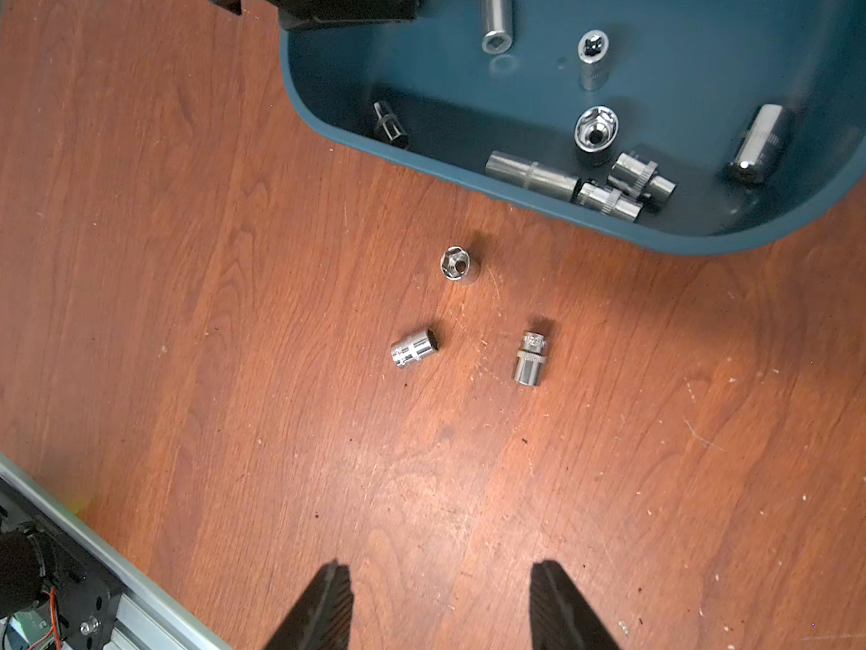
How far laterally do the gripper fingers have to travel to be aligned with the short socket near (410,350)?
2.3 cm left
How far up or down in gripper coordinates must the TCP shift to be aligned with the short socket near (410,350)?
2.0 cm down
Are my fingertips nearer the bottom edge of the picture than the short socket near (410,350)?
Yes
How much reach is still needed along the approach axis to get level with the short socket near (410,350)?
Around 15.4 cm
